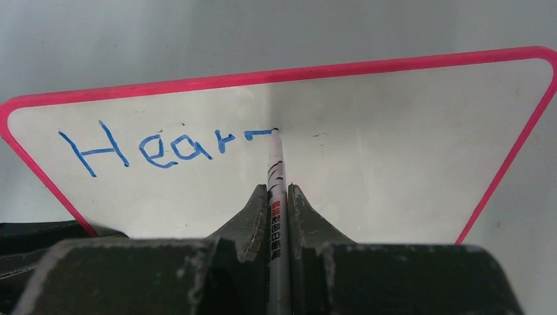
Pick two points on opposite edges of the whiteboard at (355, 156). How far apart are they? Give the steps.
Actual size: about 34.9 cm
Opposite edges: (46, 185), (524, 141)
Size in the image = sqrt((524 - 46)^2 + (185 - 141)^2) = 480 px
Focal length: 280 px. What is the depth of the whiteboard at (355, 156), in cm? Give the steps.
Depth = focal length * actual size / size in the image = 280 * 34.9 / 480 = 20.4 cm
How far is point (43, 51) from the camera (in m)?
0.412
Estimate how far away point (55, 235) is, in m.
0.226
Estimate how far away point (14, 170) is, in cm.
39.0
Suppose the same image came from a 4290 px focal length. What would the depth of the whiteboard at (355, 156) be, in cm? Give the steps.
Depth = focal length * actual size / size in the image = 4290 * 34.9 / 480 = 311.9 cm
